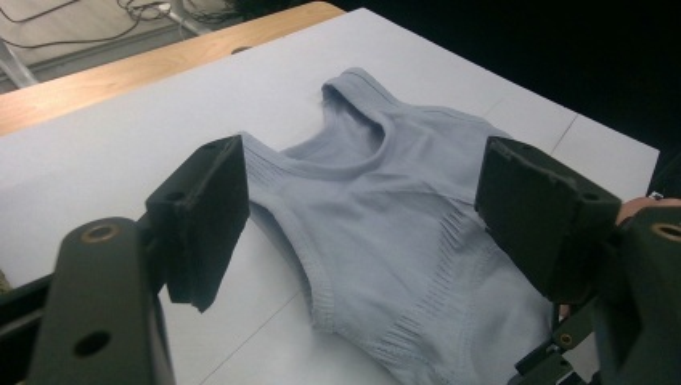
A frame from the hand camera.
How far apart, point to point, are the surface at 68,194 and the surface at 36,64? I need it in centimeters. 161.0 cm.
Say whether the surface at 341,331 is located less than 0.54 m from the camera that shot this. Yes.
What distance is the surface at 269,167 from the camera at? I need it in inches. 12.2 in.
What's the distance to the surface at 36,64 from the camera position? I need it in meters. 1.416 m.
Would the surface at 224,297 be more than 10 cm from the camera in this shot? Yes.
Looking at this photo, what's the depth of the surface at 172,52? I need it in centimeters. 48.3 cm.
